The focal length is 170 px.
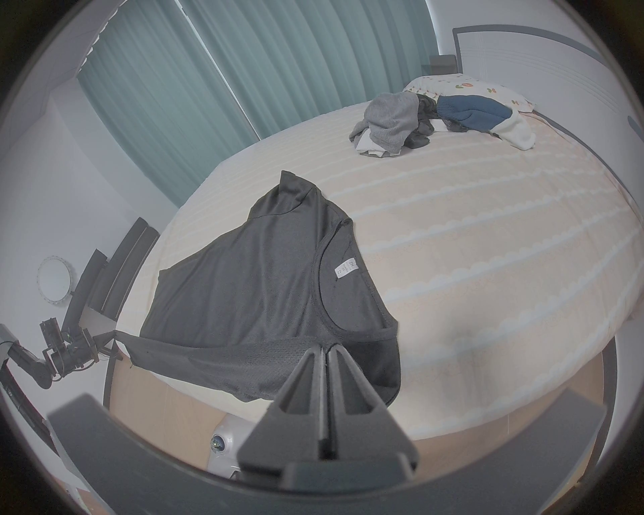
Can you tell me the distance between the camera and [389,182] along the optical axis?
31.2 cm

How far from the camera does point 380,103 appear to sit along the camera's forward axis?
0.34 m

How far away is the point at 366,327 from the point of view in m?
0.18

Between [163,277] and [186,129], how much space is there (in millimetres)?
1780

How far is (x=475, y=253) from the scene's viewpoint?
0.588 ft

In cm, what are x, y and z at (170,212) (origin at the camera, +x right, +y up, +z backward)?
(-216.2, 64.5, -194.6)

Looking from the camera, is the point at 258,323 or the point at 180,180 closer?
the point at 258,323

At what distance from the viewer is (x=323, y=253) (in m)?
0.27

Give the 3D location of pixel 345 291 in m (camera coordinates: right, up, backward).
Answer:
(0.031, -0.043, -0.219)

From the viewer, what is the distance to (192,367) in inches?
7.41

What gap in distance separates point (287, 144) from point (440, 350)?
93.6 cm

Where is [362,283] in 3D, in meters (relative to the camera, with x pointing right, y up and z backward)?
(0.052, -0.033, -0.217)

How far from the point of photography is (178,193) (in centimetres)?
182.7

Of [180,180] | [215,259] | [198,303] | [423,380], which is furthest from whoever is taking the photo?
[180,180]

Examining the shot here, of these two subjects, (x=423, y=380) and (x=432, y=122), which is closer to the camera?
(x=423, y=380)

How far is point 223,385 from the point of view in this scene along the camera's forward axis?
168 mm

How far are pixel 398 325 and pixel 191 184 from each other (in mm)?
2510

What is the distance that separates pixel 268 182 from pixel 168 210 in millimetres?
2482

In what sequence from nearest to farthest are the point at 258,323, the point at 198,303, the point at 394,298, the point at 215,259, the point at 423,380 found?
1. the point at 423,380
2. the point at 394,298
3. the point at 258,323
4. the point at 198,303
5. the point at 215,259

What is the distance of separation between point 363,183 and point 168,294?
556mm

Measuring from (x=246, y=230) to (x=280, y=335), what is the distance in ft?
0.84

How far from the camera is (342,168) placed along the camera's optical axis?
1.310 ft

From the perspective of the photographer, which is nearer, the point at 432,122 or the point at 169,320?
the point at 169,320
